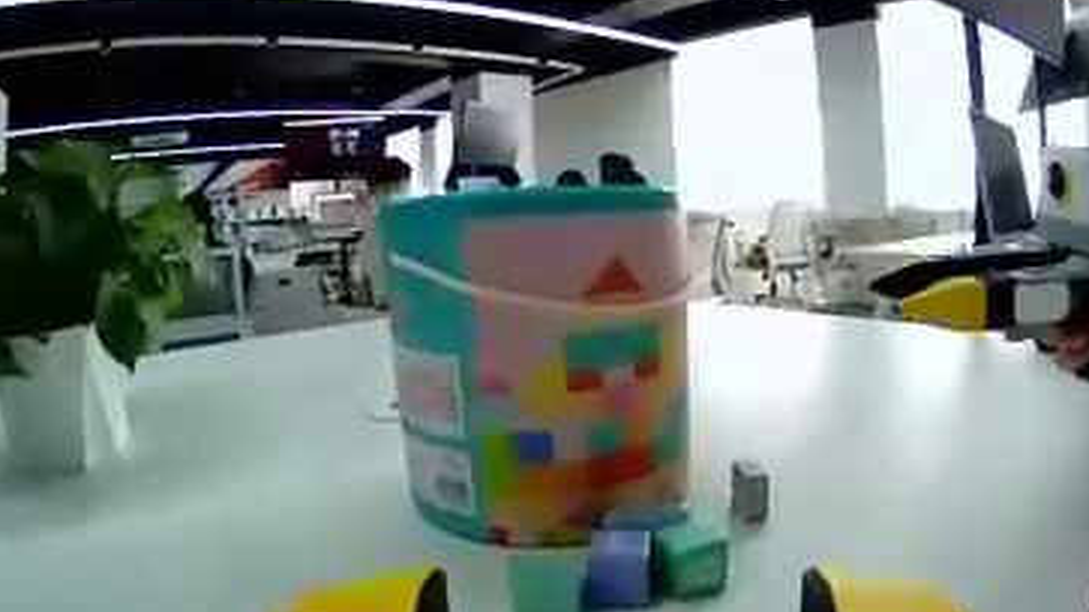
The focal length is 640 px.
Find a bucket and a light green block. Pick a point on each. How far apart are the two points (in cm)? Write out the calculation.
Bucket: pixel (538, 313), depth ≈ 32.6 cm
Light green block: pixel (544, 577), depth ≈ 26.8 cm
Difference across the image ≈ 11.9 cm
Depth difference = 32.6 - 26.8 = 5.8 cm
Total distance = √(difference across the image² + depth difference²) = √(11.9² + 5.8²) = 13.2 cm
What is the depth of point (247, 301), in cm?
261.5
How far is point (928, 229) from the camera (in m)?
4.350
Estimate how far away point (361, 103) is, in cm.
639.7
